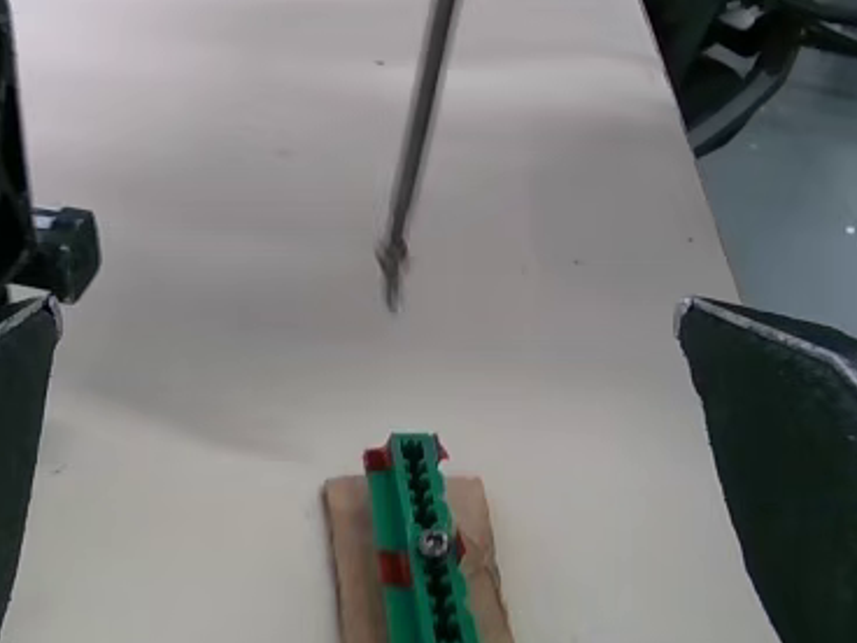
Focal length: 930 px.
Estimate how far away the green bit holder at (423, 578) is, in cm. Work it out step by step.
Real size ≈ 1.3 cm
Endpoints: (382, 587), (459, 572)
Apparent size = sqrt((459 - 382)^2 + (587 - 572)^2) = 78 px
Distance from the camera = focal length * real size / apparent size = 930 * 1.3 / 78 = 15.5 cm
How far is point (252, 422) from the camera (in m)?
0.191
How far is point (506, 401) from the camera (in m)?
0.196
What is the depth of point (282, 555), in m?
0.167
